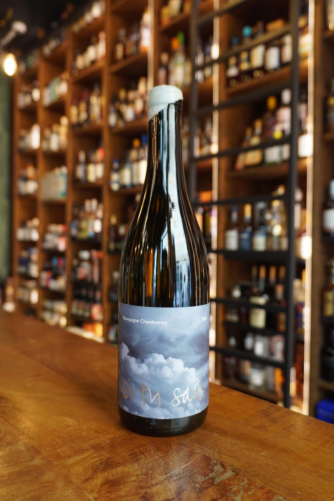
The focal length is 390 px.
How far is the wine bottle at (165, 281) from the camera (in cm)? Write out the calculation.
Endpoints: (169, 84), (160, 435)
Real size ≈ 32.0 cm
Size in pixels = √((169 − 160)² + (435 − 84)²) = 351 px
Distance from the camera = focal length × real size ÷ size in pixels = 390 × 32.0 ÷ 351 = 35.6 cm
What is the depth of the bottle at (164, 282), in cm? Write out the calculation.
Endpoints: (164, 85), (164, 436)
Real size ≈ 31.9 cm
Size in pixels = 436 − 85 = 351 px
Distance from the camera = focal length × real size ÷ size in pixels = 390 × 31.9 ÷ 351 = 35.4 cm
